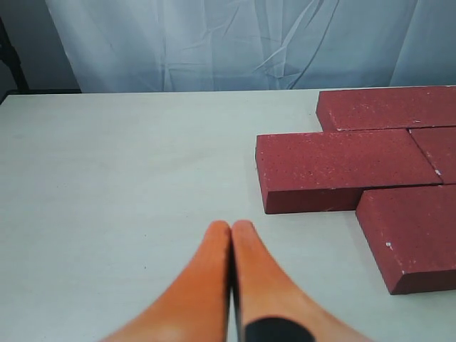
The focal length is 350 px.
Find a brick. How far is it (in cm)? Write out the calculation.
Pixel: (309, 171)
Opposite edges: (259, 174), (431, 166)
Apparent size = sqrt((431 - 259)**2 + (174 - 166)**2) = 172 px
Physical size ~ 24.0 cm
Depth = focal length * physical size / apparent size = 350 * 24.0 / 172 = 48.8 cm
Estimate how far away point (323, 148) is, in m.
0.526
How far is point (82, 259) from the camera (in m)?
0.445
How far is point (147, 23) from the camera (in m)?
0.690
